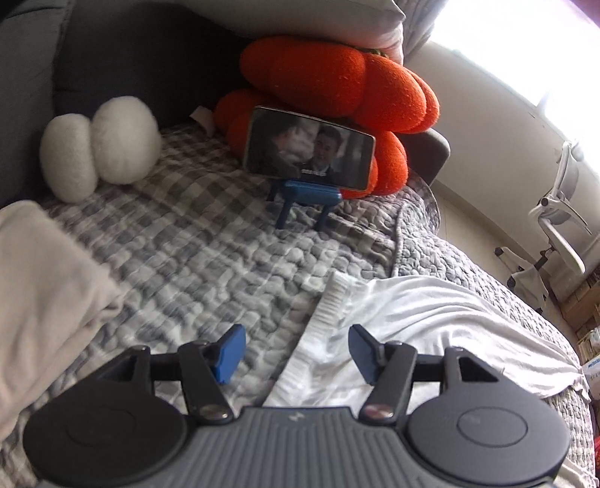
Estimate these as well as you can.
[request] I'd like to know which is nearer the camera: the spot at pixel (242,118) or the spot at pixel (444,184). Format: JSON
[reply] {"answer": "spot at pixel (242,118)"}
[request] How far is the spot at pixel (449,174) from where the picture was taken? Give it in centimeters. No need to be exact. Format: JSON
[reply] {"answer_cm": 184}
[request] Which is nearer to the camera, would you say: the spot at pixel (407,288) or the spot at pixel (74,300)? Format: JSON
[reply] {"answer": "spot at pixel (74,300)"}
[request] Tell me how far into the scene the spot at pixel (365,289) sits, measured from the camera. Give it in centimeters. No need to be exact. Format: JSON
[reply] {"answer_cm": 28}
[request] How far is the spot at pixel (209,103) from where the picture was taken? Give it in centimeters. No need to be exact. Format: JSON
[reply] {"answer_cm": 45}
